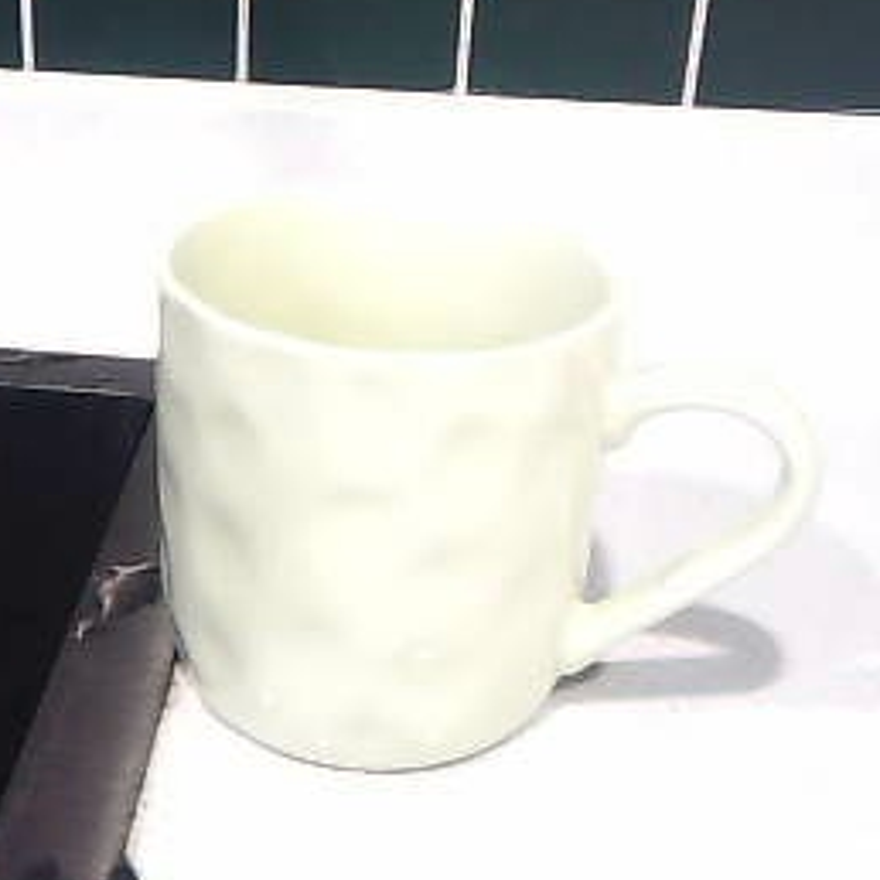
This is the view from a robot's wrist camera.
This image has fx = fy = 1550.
Next, the distance between the mug at x=383, y=486 and the sink at x=100, y=690. (in meters) Number only.
0.085
Would a 0.2 m slot accommodate the mug widthwise?
yes
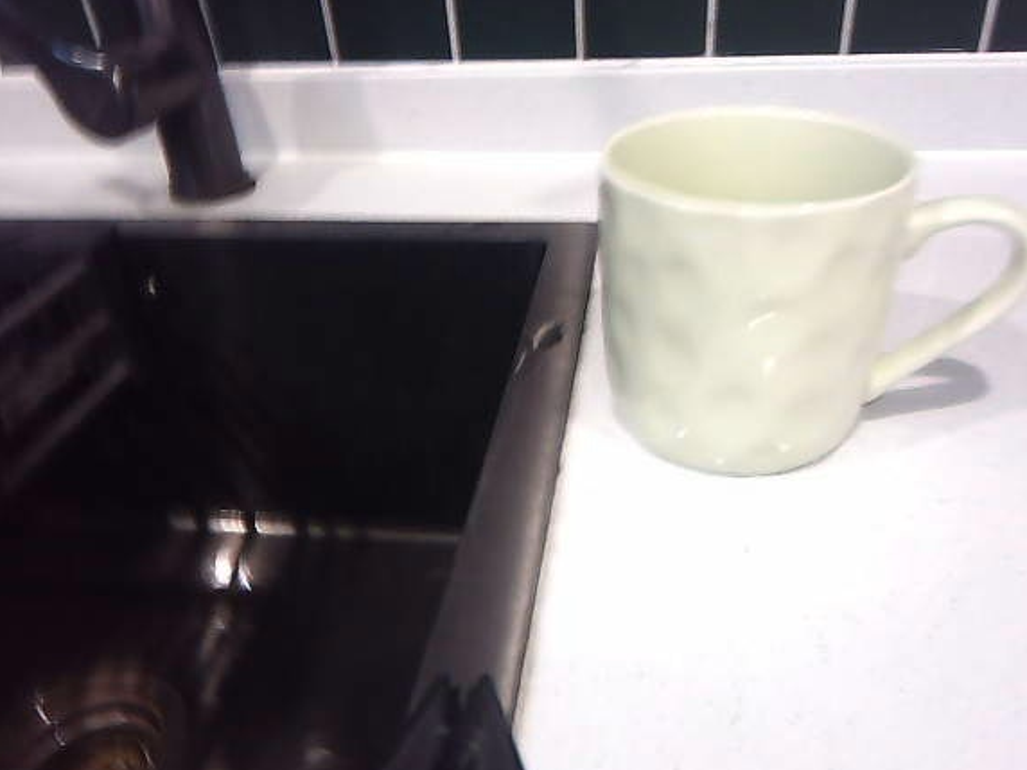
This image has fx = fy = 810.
Next, the distance between the mug at x=756, y=288 and the sink at x=291, y=415. (in meters) Number only.
0.337
